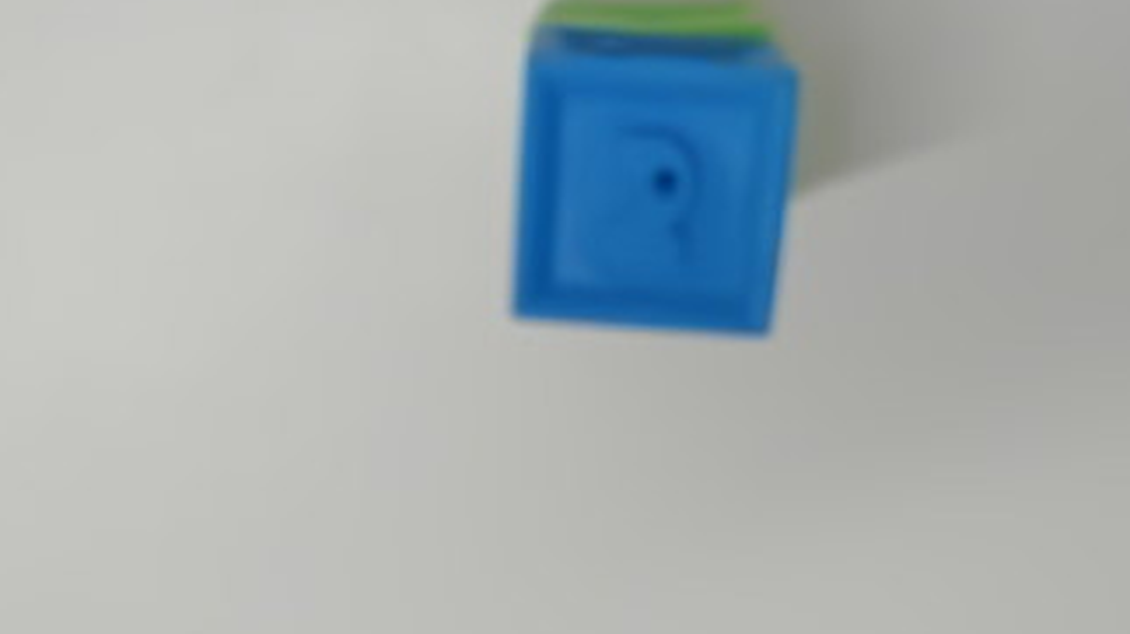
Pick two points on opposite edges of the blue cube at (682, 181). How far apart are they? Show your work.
True span ≈ 5.3 cm
Opposite edges: (524, 170), (789, 189)
Span in the image = √((789 - 524)² + (189 - 170)²) = 266 px
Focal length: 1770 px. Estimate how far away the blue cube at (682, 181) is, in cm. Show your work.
Distance from the camera = focal length × true span / span in the image = 1770 × 5.3 / 266 = 35.3 cm
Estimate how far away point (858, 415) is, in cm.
47.4
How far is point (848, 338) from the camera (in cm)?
46.8
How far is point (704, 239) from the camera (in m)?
0.355
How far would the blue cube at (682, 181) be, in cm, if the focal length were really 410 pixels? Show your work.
Distance from the camera = focal length × true span / span in the image = 410 × 5.3 / 266 = 8.2 cm
